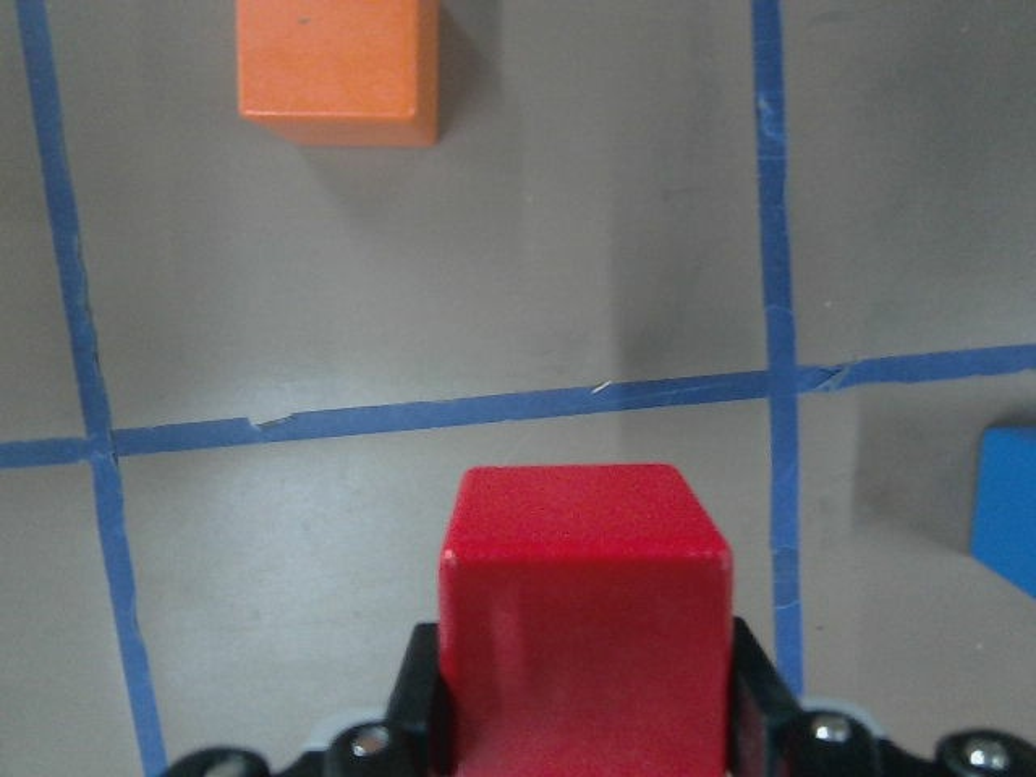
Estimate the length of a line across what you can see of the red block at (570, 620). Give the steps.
Physical span ≈ 5.0 cm
Edge pixels: (441, 620), (730, 620)
Span in pixels = 730 - 441 = 289 px
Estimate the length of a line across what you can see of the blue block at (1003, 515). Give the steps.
Physical span ≈ 5.1 cm
Edge pixels: (1003, 428), (1003, 577)
Span in pixels = 577 - 428 = 149 px
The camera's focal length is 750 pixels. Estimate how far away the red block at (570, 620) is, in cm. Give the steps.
Distance = focal length · physical span / span in pixels = 750 · 5.0 / 289 = 13.0 cm
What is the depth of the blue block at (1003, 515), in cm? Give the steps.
Distance = focal length · physical span / span in pixels = 750 · 5.1 / 149 = 25.7 cm
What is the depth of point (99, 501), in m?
0.27
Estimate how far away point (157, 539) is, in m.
0.28
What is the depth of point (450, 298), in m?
0.26
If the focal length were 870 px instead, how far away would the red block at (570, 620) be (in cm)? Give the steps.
Distance = focal length · physical span / span in pixels = 870 · 5.0 / 289 = 15.1 cm
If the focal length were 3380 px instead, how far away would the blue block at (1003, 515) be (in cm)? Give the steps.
Distance = focal length · physical span / span in pixels = 3380 · 5.1 / 149 = 115.7 cm
